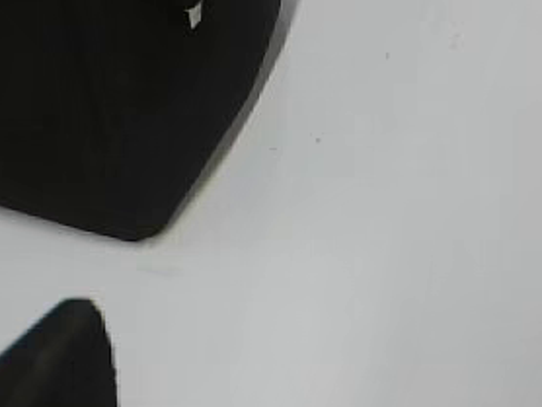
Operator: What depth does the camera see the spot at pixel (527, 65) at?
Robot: Approximately 43.4 cm.
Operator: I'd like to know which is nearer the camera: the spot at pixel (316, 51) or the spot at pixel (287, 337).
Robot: The spot at pixel (287, 337), I think.
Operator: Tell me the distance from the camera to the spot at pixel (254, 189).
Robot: The camera is 40.9 cm from the spot at pixel (254, 189).
